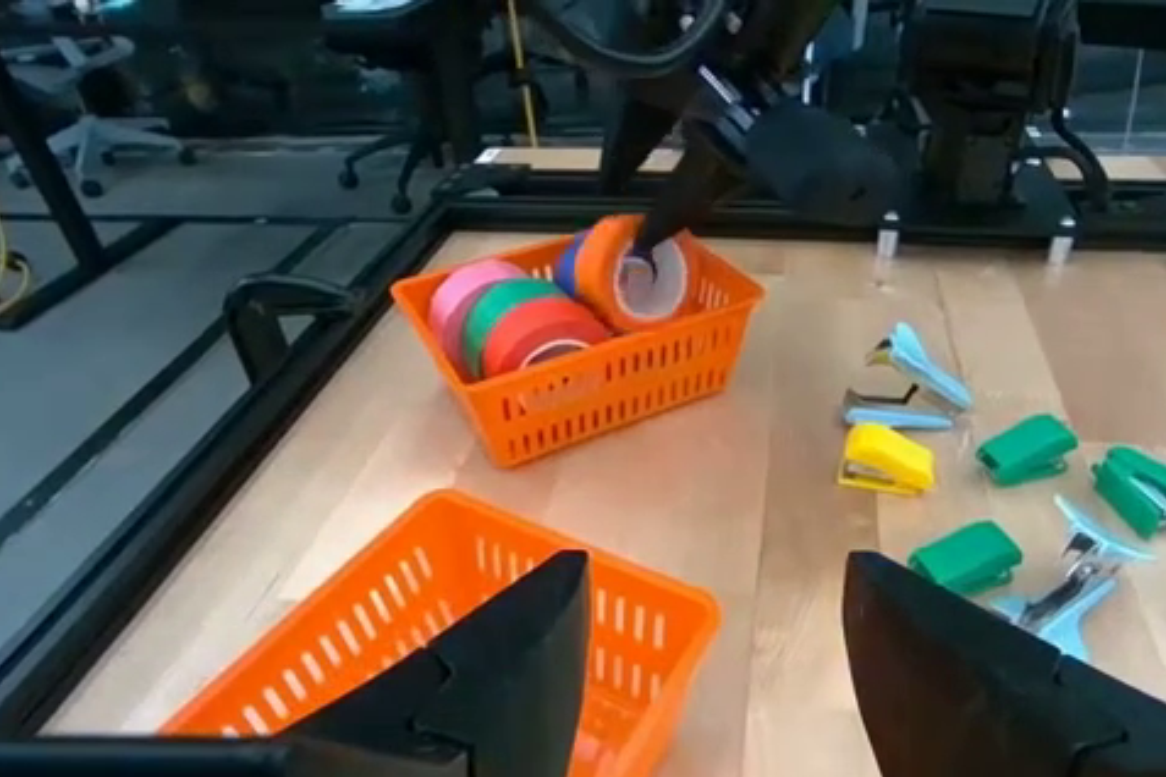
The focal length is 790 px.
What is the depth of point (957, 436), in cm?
37.3
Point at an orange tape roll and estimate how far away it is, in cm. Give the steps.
Pixel: (641, 291)
Opposite edges: (575, 273), (697, 273)
Size in pixels = 697 − 575 = 122 px
Actual size ≈ 6.1 cm
Distance from the camera = focal length × actual size / size in pixels = 790 × 6.1 / 122 = 39.5 cm
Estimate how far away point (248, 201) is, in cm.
293.6
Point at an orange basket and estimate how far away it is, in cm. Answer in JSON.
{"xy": [455, 548], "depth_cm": 27.6}
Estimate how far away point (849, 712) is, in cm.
26.3
